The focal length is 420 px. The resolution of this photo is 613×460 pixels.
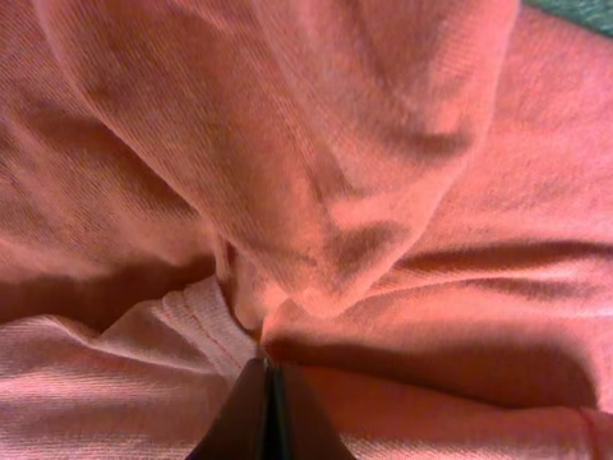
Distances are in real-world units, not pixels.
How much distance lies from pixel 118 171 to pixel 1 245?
40 millimetres

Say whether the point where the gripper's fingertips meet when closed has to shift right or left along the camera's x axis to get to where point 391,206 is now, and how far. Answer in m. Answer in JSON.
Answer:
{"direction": "right", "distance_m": 0.026}

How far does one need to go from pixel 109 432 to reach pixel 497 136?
126mm

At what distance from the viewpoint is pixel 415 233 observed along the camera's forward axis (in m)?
0.090

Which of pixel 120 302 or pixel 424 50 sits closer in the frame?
pixel 424 50

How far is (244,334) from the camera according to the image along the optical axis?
0.102 metres

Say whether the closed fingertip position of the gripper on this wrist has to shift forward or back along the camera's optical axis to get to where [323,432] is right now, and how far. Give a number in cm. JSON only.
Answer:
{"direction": "back", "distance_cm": 3.3}

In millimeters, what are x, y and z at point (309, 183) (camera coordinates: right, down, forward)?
(0, -10, 88)

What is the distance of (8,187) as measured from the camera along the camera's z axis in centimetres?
9.1

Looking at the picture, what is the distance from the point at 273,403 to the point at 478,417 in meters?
0.061

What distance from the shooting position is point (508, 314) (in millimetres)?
104

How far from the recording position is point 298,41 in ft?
0.251

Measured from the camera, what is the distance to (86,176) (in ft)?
0.297

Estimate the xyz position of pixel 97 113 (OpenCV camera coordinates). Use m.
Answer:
(-0.043, -0.024, 0.081)

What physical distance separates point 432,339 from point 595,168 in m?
0.052

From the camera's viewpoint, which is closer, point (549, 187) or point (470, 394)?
point (549, 187)

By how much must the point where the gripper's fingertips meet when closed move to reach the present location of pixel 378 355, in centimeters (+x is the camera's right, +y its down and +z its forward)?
(2.7, -0.2, 1.4)

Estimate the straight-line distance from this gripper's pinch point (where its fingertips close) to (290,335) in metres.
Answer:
0.015

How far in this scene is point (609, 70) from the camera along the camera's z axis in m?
0.083

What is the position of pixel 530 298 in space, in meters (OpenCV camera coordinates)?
(0.052, 0.016, 0.101)

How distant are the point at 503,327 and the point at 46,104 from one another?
119 millimetres

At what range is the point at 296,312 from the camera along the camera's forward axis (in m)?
0.104

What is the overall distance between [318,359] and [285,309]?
0.017 m

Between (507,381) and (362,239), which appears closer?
(362,239)

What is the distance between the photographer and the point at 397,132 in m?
0.080
